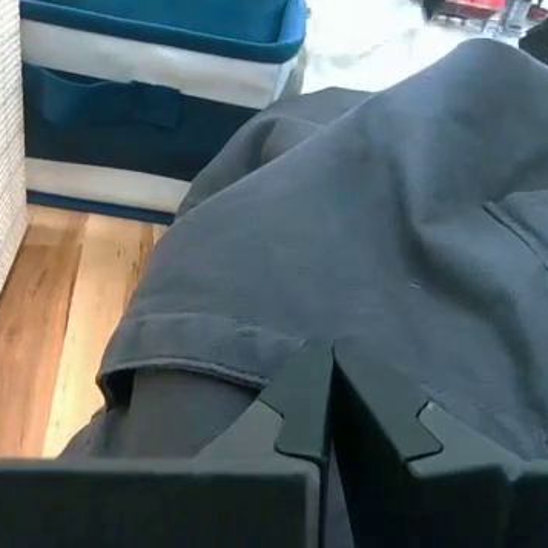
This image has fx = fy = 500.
left or right the cloth at column 447, row 220	Right
Tool tip up/down in camera frame to the cloth at column 447, row 220	Up
the cloth at column 447, row 220 distance from viewpoint	0.169 metres
